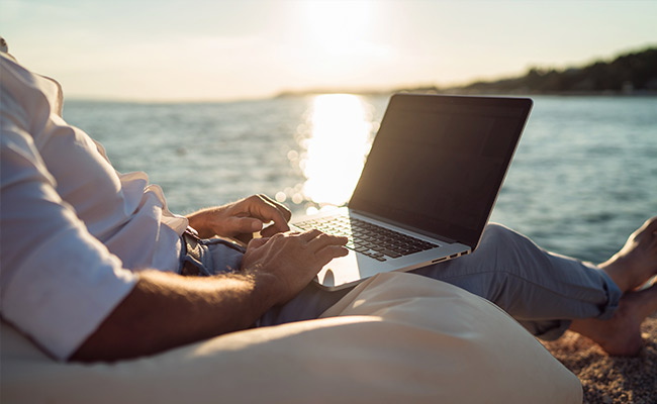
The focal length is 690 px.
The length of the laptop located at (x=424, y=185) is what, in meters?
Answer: 0.422 meters.
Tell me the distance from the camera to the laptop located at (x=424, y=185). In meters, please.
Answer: 1.130 meters.
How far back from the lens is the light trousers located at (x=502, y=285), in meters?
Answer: 1.018 meters.
